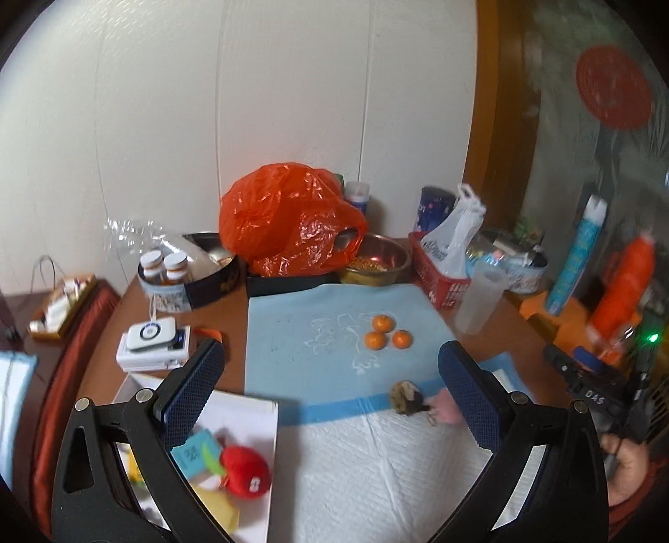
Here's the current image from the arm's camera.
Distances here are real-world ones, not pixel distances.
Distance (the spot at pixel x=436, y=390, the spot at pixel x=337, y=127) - 653 mm.
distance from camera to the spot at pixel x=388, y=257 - 637 mm.
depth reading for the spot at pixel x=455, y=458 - 260 mm.
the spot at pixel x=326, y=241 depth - 491 mm.
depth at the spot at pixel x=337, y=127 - 613 mm.
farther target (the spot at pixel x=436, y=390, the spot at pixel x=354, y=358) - The spot at pixel x=354, y=358.
